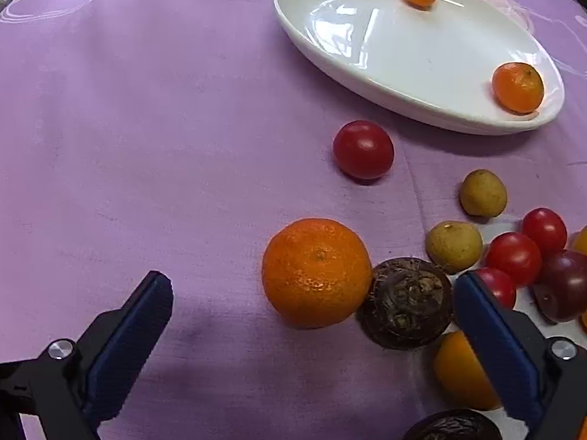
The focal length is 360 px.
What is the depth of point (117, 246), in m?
0.149
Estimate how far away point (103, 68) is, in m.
0.218
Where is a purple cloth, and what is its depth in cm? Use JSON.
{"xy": [118, 129], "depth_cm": 18.8}
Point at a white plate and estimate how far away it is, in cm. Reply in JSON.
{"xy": [427, 67], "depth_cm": 26.2}
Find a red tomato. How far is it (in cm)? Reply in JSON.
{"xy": [363, 148], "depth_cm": 17.8}
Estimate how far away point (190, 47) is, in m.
0.242
